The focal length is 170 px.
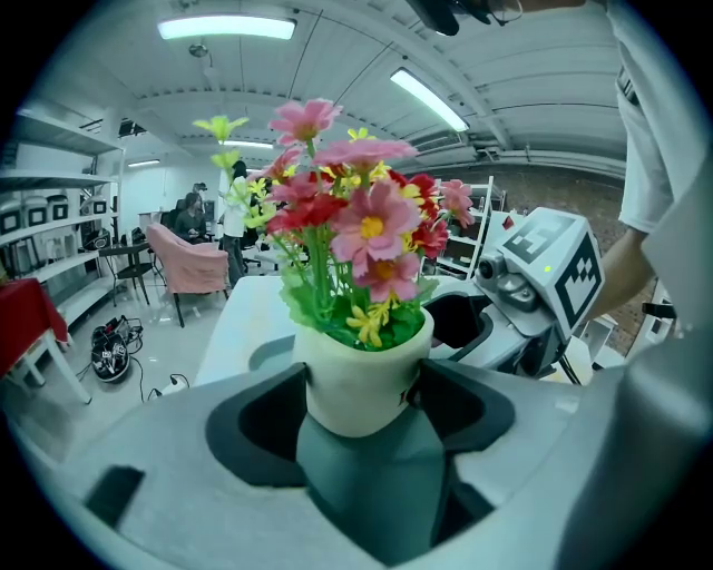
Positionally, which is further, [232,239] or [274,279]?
[232,239]

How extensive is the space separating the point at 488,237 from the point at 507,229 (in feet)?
0.949

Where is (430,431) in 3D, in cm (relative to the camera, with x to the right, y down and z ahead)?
(5.9, 13.0, 11.2)

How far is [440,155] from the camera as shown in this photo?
264.1cm

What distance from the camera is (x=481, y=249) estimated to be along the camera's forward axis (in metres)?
2.199

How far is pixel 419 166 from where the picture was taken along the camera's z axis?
357.6 cm

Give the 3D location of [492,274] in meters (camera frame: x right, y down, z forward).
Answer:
(0.120, -0.007, 0.133)

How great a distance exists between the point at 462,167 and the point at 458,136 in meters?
0.926

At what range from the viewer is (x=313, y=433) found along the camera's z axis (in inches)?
4.01

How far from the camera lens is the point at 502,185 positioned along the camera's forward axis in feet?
7.089

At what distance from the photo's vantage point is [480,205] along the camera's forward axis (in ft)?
6.926

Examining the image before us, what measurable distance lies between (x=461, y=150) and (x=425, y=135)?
71.8 centimetres

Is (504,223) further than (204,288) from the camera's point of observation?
Yes

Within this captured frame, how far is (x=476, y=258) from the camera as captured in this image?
2.212 meters

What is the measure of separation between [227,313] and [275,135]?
492.5 cm

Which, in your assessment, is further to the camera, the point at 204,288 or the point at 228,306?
the point at 204,288

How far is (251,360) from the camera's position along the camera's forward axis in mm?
149
